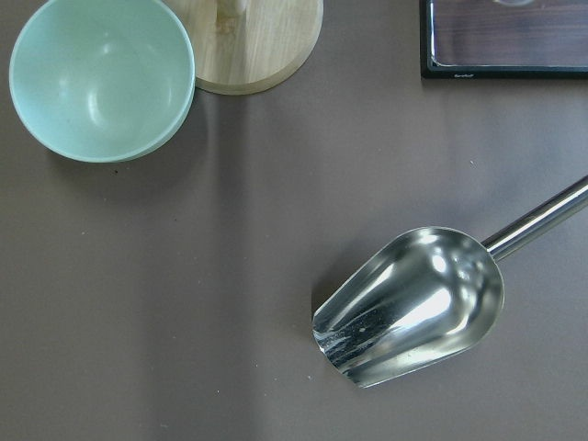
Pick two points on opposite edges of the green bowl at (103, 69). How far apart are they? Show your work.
Real span ≈ 13.3 cm
Opposite edges: (9, 81), (194, 81)
Span in pixels = 194 − 9 = 185 px
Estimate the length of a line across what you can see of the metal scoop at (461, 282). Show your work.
Real span ≈ 8.6 cm
Opposite edges: (439, 228), (483, 336)
Span in pixels = √((483 − 439)² + (336 − 228)²) = 117 px
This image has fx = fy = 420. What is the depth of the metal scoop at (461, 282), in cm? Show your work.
Distance from the camera = focal length × real span / span in pixels = 420 × 8.6 / 117 = 30.9 cm
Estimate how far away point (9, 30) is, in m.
0.37
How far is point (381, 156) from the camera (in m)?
0.36
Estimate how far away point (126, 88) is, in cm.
35.4
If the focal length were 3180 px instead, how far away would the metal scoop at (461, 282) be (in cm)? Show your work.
Distance from the camera = focal length × real span / span in pixels = 3180 × 8.6 / 117 = 233.7 cm
